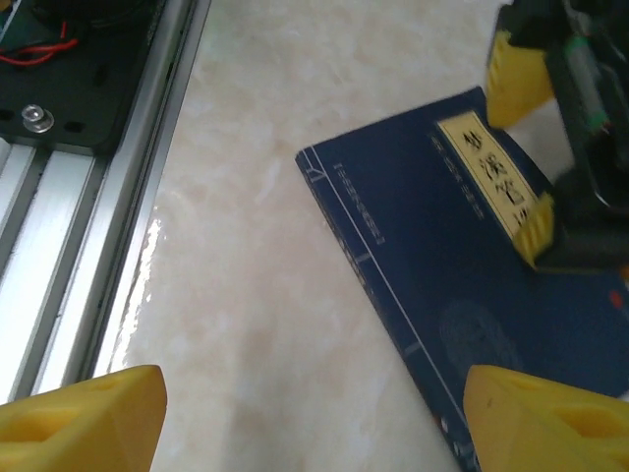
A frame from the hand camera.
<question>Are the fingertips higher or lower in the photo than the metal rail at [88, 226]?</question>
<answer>lower</answer>
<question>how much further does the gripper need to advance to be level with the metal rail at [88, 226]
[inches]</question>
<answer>4.1 inches</answer>
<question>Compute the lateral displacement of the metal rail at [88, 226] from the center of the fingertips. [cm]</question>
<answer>11.1 centimetres left</answer>
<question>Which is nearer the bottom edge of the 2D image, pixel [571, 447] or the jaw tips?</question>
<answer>pixel [571, 447]</answer>
